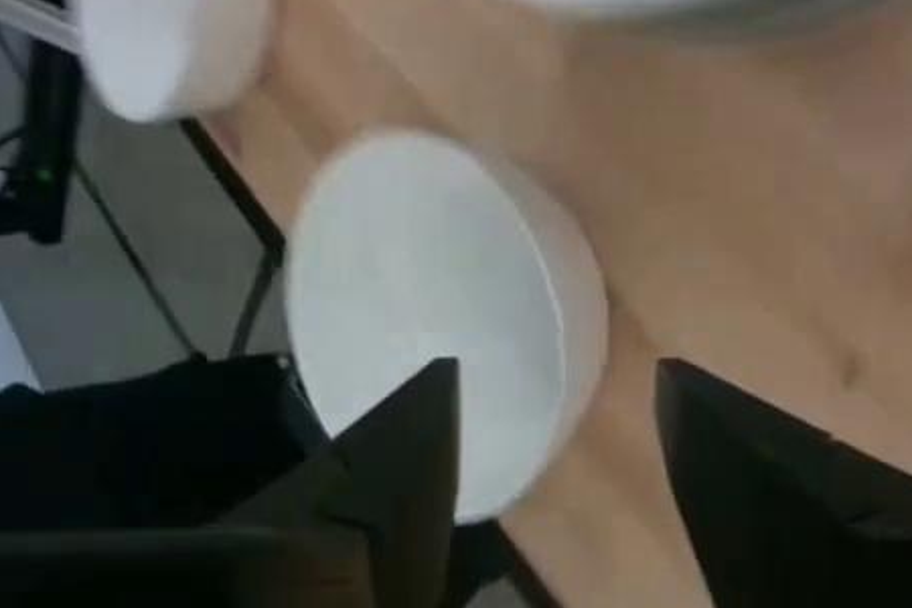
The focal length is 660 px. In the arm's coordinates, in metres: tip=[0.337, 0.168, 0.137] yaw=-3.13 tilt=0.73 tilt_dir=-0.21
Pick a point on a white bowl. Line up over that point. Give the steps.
White bowl: at (444, 268)
Going straight down, the gripper lands at: (836, 261)
Offset right in the image ~ -0.160 m
Offset up in the image ~ -0.021 m
Image right, in the arm's axes = (cos(yaw), sin(yaw)) = (cos(-3.13), sin(-3.13)) = (-1.000, -0.012)
Image up, in the arm's axes = (-sin(yaw), cos(yaw)) = (0.012, -1.000)
Move = offset right * image right + offset up * image up = -0.160 * (-1.000, -0.012) + (-0.021) * (0.012, -1.000) = (0.160, 0.023) m
New position = tip + move = (0.337, 0.168) + (0.160, 0.023) = (0.497, 0.191) m
Length of the move = sqrt(0.160**2 + 0.023**2) = 0.162 m
Lined up to begin with (within 0.02 m)? 0.162 >= 0.02, so no
